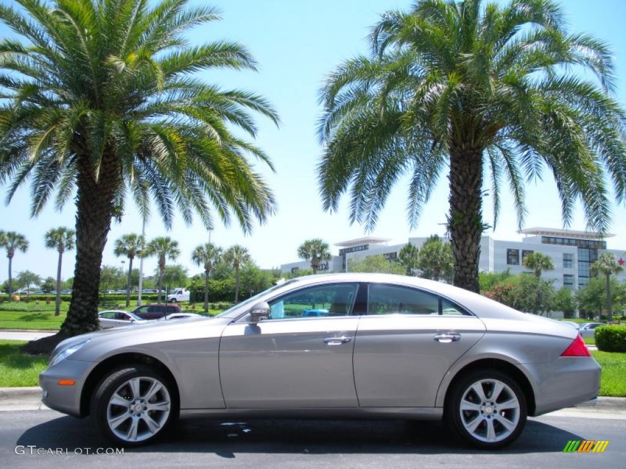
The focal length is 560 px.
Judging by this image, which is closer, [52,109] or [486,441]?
[486,441]

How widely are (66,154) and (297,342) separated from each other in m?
9.01

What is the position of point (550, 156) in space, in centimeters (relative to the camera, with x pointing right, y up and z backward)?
(476, 158, -1126)

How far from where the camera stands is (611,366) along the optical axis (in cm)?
1062

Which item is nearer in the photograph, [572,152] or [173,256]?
[572,152]

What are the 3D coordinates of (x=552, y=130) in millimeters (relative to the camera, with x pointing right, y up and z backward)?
(4642, 2016, -10859)

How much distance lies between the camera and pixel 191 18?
12500mm

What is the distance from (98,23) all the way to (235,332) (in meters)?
9.10

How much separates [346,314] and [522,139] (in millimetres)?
8254

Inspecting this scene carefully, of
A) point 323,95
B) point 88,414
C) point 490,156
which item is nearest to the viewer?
point 88,414

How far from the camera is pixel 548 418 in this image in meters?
6.63

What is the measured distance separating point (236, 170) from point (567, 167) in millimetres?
6591

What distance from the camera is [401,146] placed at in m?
13.0

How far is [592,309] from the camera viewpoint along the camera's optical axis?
75.2 meters

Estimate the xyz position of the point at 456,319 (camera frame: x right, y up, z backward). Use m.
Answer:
(1.33, -0.79, -5.19)

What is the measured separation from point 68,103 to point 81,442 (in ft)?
29.8

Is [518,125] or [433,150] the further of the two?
[433,150]

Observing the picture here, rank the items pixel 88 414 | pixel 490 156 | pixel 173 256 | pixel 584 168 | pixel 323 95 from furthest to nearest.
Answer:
1. pixel 173 256
2. pixel 490 156
3. pixel 323 95
4. pixel 584 168
5. pixel 88 414

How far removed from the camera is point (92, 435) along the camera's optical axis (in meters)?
5.32

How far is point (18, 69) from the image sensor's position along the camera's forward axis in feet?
38.6

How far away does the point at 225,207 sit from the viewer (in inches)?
546

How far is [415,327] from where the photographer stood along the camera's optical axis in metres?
5.08

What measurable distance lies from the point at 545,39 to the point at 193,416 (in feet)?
34.0
